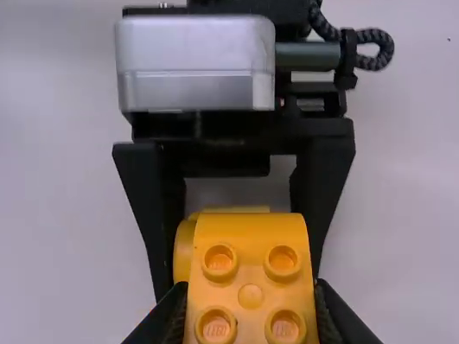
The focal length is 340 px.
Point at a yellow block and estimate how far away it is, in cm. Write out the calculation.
Position in the image: (251, 327)
Opposite edges: (188, 295), (313, 295)
Size in the image = 313 - 188 = 125 px
True size ≈ 3.1 cm
Depth = focal length × true size / size in the image = 340 × 3.1 / 125 = 8.4 cm
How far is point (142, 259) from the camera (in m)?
0.182
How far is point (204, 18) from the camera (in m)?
0.086
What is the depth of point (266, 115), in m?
0.143
